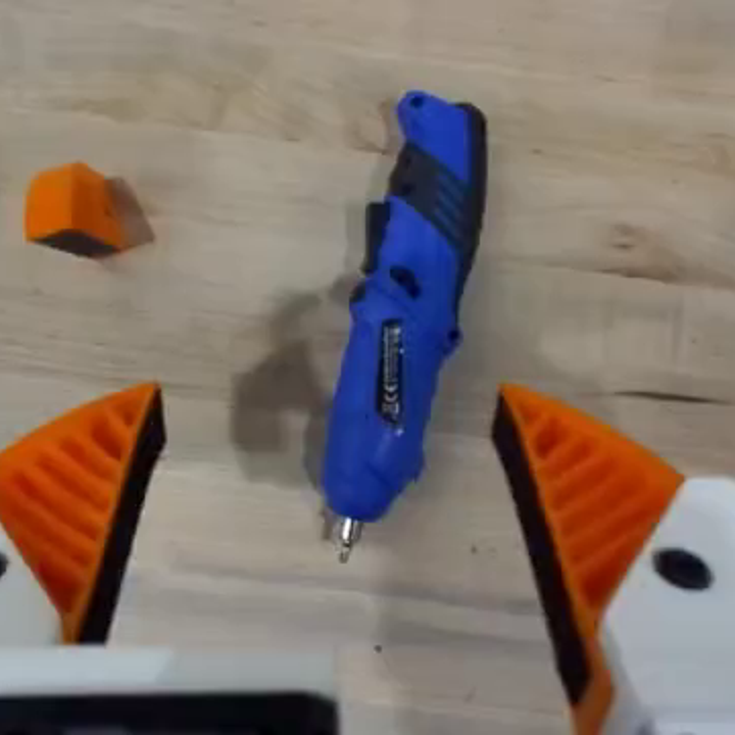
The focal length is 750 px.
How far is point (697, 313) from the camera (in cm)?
38.7
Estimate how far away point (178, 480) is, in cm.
39.2
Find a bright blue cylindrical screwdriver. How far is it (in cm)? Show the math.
Location: (403, 317)
Endpoints: (362, 522), (448, 102)
Size in pixels = sqrt((448 - 362)^2 + (522 - 102)^2) = 429 px
Physical size ≈ 20.1 cm
Depth = focal length * physical size / size in pixels = 750 * 20.1 / 429 = 35.1 cm
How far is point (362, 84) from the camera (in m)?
0.38
